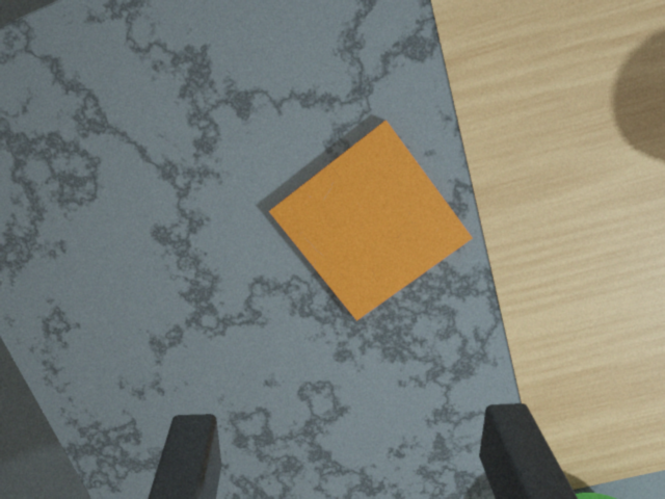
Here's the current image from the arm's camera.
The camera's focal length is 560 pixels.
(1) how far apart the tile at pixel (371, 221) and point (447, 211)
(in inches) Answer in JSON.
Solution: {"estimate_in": 2.0}
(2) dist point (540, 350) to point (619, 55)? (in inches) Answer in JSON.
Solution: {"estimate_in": 8.1}
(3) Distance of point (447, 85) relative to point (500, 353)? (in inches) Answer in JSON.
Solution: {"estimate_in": 7.6}
